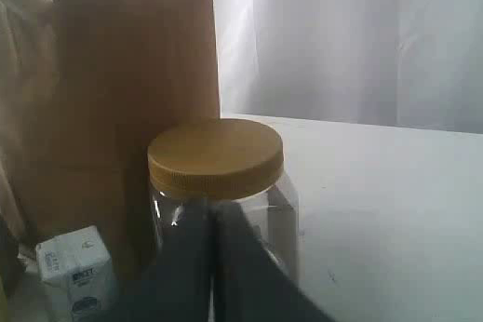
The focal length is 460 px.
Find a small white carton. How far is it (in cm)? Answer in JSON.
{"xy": [78, 280], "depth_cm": 29.3}
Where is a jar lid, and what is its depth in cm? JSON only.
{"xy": [217, 158], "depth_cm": 29.6}
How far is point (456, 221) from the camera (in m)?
0.464
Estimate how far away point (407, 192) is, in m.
0.523
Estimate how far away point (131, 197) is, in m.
0.366
